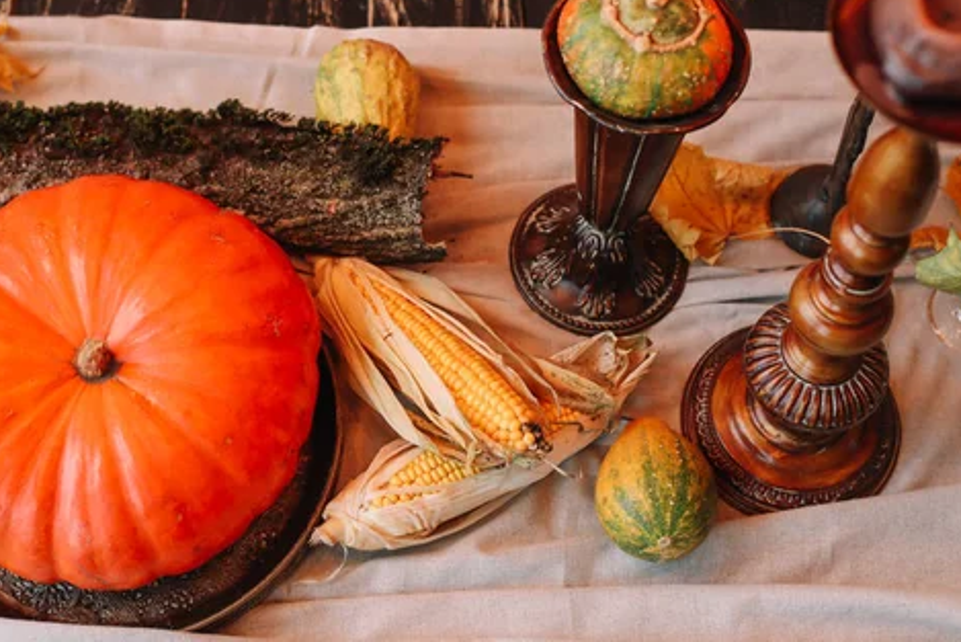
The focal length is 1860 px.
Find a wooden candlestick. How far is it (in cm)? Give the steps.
Position in the image: (820, 355)
Edge pixels: (746, 511), (914, 134)
Apparent size = √((914 - 746)² + (511 - 134)²) = 413 px
Real size ≈ 25.3 cm
Distance from the camera = focal length · real size / apparent size = 1860 · 25.3 / 413 = 113.9 cm
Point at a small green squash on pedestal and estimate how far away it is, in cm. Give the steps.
Position in the image: (646, 42)
Edge pixels: (560, 15), (730, 70)
Apparent size = √((730 - 560)² + (70 - 15)²) = 179 px
Real size ≈ 10.2 cm
Distance from the camera = focal length · real size / apparent size = 1860 · 10.2 / 179 = 106.0 cm
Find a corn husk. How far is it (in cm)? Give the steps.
Position in the image: (439, 415)
Edge pixels: (378, 411), (628, 394)
Apparent size = √((628 - 378)² + (411 - 394)²) = 251 px
Real size ≈ 16.1 cm
Distance from the camera = focal length · real size / apparent size = 1860 · 16.1 / 251 = 119.3 cm
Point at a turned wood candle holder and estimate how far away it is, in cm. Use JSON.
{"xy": [611, 208], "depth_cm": 121.7}
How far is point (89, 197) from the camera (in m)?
1.171
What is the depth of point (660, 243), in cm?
129.6
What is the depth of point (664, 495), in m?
1.126
